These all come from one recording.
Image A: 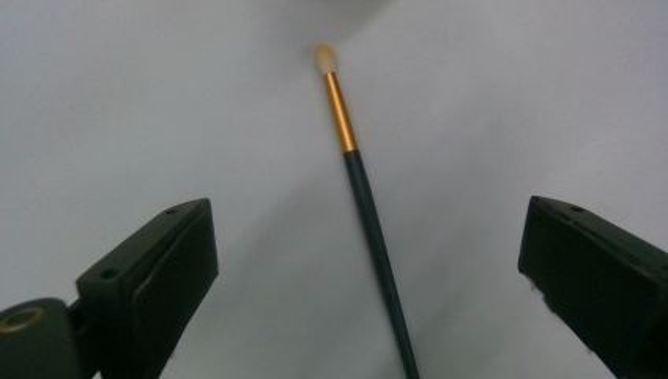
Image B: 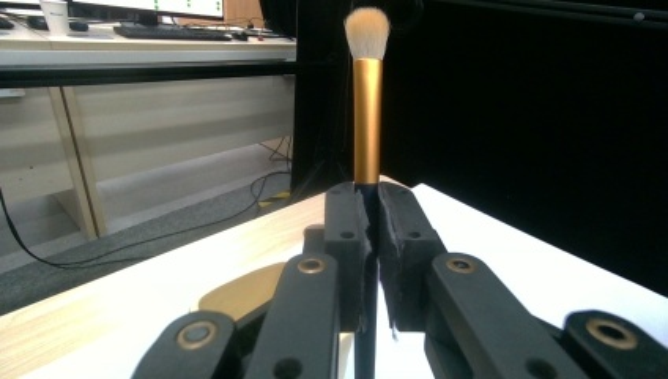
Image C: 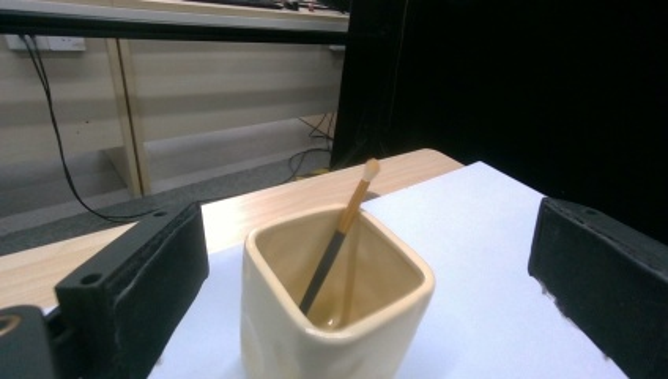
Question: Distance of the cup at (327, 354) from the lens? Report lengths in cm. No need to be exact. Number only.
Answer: 14

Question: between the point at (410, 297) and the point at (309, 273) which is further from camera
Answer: point at (309, 273)

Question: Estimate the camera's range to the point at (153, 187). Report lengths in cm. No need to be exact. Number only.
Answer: 144

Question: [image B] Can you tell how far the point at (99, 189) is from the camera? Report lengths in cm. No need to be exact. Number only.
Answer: 142

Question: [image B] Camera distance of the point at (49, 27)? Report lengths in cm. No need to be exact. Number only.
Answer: 108

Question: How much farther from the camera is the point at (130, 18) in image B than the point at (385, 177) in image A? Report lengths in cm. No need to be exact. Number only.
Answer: 124

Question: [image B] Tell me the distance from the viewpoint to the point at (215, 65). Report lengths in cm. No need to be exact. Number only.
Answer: 99

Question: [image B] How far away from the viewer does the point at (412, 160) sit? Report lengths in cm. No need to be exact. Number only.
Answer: 136

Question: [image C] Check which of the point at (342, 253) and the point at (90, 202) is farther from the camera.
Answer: point at (90, 202)

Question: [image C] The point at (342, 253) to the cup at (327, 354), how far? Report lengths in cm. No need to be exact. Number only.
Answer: 9

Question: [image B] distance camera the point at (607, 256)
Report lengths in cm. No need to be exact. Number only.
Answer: 99

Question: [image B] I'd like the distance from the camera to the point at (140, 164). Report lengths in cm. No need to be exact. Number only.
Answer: 134

